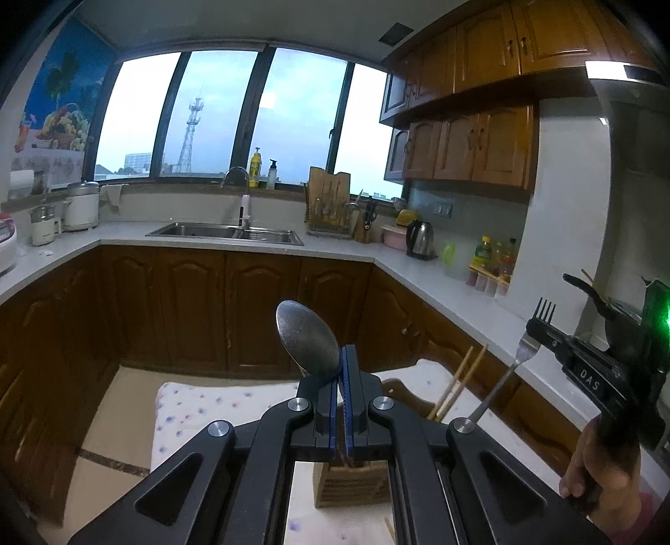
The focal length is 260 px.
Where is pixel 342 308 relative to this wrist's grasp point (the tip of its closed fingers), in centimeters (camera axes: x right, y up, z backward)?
(2.3, -8.0, -121.7)

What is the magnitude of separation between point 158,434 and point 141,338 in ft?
3.656

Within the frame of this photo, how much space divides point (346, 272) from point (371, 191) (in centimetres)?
92.0

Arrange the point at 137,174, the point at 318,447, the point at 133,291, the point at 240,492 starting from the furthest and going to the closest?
the point at 137,174 → the point at 133,291 → the point at 318,447 → the point at 240,492

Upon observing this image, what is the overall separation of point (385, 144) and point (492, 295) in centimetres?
144.7

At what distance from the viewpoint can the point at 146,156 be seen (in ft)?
4.253

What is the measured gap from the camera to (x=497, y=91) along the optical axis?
0.664 meters

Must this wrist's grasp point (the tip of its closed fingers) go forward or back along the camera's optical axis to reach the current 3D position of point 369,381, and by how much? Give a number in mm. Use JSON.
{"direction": "back", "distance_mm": 34}

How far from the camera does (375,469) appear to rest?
0.215 metres

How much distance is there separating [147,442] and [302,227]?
5.059 feet

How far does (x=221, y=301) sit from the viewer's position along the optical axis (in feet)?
3.737

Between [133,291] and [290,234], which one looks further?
[290,234]

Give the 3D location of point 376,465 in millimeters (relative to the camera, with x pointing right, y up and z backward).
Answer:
(39, -183, -216)

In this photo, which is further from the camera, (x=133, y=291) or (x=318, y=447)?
(x=133, y=291)

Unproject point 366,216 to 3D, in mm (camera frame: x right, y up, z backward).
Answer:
(172, 439, -1559)

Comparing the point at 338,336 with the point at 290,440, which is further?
the point at 338,336

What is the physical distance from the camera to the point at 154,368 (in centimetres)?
114.8

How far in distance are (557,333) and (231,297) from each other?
1.205 metres

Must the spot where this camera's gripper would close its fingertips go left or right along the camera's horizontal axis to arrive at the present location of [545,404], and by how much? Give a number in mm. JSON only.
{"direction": "right", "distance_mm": 461}

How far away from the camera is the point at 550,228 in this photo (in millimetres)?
661

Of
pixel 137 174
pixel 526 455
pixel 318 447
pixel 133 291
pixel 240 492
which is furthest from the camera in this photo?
pixel 137 174

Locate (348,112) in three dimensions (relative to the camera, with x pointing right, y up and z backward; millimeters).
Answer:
(76, 1311, -1626)

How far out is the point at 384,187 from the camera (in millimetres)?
1897

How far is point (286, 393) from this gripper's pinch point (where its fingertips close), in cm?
36.4

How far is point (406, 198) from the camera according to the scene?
198.0 cm

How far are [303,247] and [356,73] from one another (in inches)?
60.58

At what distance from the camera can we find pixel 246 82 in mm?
1340
